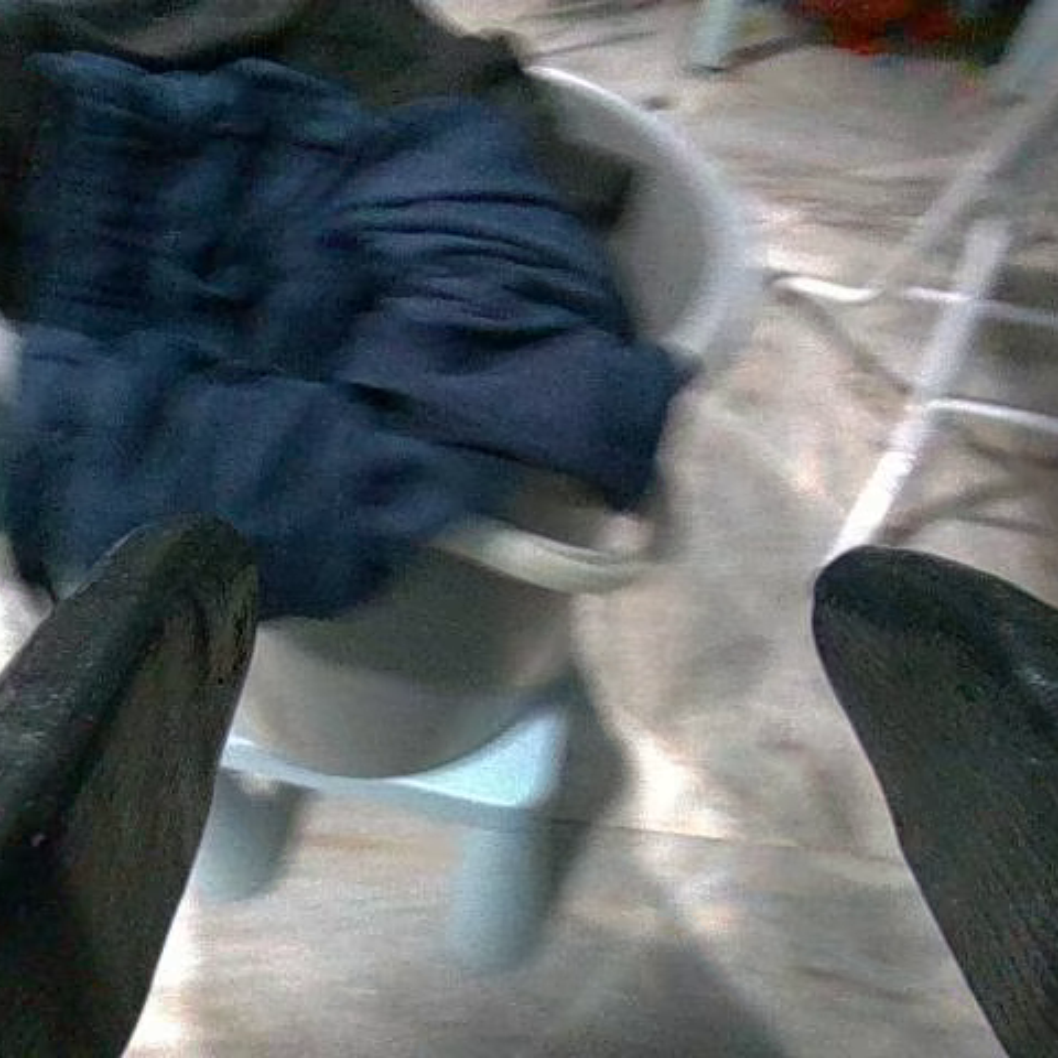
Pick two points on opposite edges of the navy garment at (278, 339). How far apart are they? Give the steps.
Actual size ≈ 19.8 cm
Endpoints: (31, 324), (673, 363)
Size in pixels = √((673 − 31)² + (363 − 324)²) = 643 px
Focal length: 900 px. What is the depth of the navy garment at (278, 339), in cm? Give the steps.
Depth = focal length × actual size ÷ size in pixels = 900 × 19.8 ÷ 643 = 27.7 cm
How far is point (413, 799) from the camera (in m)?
0.523
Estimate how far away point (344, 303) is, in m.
0.294
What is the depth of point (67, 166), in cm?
28.0
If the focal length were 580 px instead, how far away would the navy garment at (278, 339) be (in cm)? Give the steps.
Depth = focal length × actual size ÷ size in pixels = 580 × 19.8 ÷ 643 = 17.9 cm
